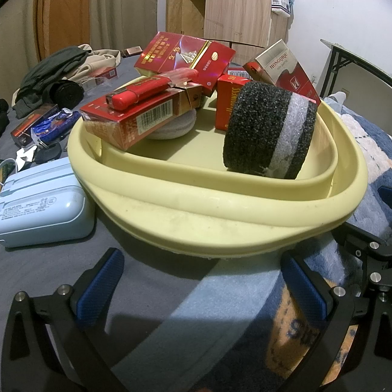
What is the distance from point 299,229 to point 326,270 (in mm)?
64

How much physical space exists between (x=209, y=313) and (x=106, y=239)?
79 mm

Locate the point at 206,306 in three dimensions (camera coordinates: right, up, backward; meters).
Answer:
(0.005, -0.057, -0.086)

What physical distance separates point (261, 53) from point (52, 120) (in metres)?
0.275

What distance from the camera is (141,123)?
0.106 metres

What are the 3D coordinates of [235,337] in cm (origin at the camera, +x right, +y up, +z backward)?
(2.0, -7.2, -7.4)

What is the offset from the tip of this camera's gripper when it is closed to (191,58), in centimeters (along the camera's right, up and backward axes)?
(-0.6, 15.7, -0.2)

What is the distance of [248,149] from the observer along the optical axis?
0.087 meters

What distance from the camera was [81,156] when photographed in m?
0.092

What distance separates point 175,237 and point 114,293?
0.204 ft

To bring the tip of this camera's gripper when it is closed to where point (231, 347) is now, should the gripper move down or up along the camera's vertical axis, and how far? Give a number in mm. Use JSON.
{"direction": "down", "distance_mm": 38}

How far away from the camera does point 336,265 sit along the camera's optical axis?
9.7 centimetres

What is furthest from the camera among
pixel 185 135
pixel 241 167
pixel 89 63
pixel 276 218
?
pixel 89 63

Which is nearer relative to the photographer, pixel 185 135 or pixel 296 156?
pixel 296 156

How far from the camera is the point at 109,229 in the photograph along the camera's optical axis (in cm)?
11.7

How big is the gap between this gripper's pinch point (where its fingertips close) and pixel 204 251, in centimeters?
6.5

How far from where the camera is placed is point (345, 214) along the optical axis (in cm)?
6.8

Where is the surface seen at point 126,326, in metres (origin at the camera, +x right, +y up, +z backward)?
(-0.038, -0.070, -0.078)

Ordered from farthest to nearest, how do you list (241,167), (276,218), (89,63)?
1. (89,63)
2. (241,167)
3. (276,218)

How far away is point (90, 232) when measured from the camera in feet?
0.367

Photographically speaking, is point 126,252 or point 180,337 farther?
point 126,252

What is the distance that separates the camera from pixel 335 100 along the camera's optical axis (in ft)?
0.840

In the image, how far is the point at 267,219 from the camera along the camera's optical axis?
66 mm

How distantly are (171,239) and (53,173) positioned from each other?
0.373 ft

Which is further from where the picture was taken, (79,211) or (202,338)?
(79,211)

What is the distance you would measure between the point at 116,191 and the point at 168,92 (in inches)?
3.14

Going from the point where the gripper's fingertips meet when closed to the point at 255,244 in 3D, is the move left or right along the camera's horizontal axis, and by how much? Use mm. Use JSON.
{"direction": "right", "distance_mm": 19}
